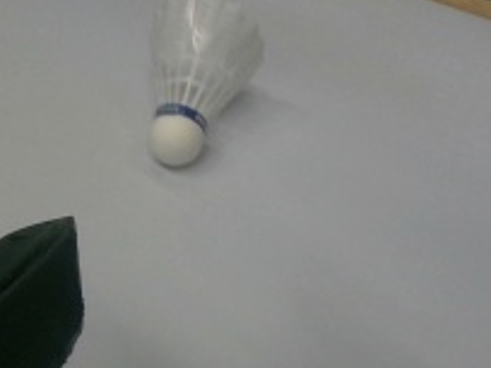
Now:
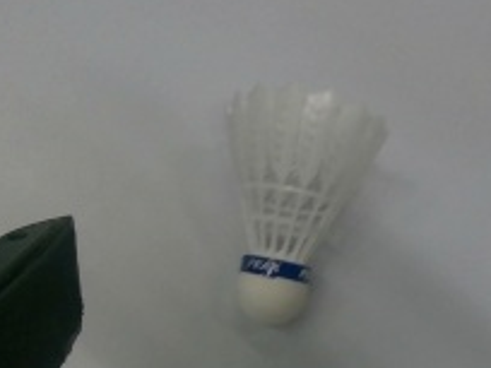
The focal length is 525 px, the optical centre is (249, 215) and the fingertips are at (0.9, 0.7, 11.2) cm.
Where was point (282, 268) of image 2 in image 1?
[183, 109]
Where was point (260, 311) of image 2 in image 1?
[167, 146]
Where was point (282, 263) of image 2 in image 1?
[183, 107]
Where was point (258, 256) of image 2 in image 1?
[166, 103]
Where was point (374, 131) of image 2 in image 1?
[259, 44]
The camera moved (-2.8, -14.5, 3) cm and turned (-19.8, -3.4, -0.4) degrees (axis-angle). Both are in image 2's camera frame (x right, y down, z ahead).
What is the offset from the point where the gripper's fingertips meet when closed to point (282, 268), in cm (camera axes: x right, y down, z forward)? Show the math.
In image 1: (183, 109)
Lens distortion: small
Without the rotation = (183, 109) rotated by (19.8, 3.4, 0.4) degrees = (209, -102)
Shift in y = -102 − 268 = -370 px
Pixels from centre = -102 − 215 = -317 px
Depth = (focal length × move down − pixels from centre × move ahead) ÷ shift = (525 × (-14.5) − (-317) × 3) ÷ (-370) = (-7612.5 − (-951)) ÷ (-370) = -6661.5 ÷ (-370) = 18.0 cm
Right of the camera = (x − centre x) × depth ÷ focal length = (282 − 249) × 18.0 ÷ 525 = 1.1 cm
Down from the camera = (y − centre y) × depth ÷ focal length = (268 − 215) × 18.0 ÷ 525 = 1.8 cm
From the fingertips = (right, down, depth) − fingertips = (1.1, 1.8, 18.0) − (0.9, 0.7, 11.2) = (0.2, 1.1, 6.8) cm
Is that point where the fingertips would close? no
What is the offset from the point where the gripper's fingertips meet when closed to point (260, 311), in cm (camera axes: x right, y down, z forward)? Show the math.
In image 1: (167, 146)
Lens distortion: small
Without the rotation = (167, 146) rotated by (19.8, 3.4, 0.4) degrees = (193, -55)
Shift in y = -55 − 311 = -366 px
Pixels from centre = -55 − 215 = -270 px
Depth = (focal length × move down − pixels from centre × move ahead) ÷ shift = (525 × (-14.5) − (-270) × 3) ÷ (-366) = (-7612.5 − (-810)) ÷ (-366) = -6802.5 ÷ (-366) = 18.6 cm
Right of the camera = (x − centre x) × depth ÷ focal length = (260 − 249) × 18.6 ÷ 525 = 0.4 cm
Down from the camera = (y − centre y) × depth ÷ focal length = (311 − 215) × 18.6 ÷ 525 = 3.4 cm
From the fingertips = (right, down, depth) − fingertips = (0.4, 3.4, 18.6) − (0.9, 0.7, 11.2) = (-0.5, 2.7, 7.4) cm
Is that point where the fingertips would close? no
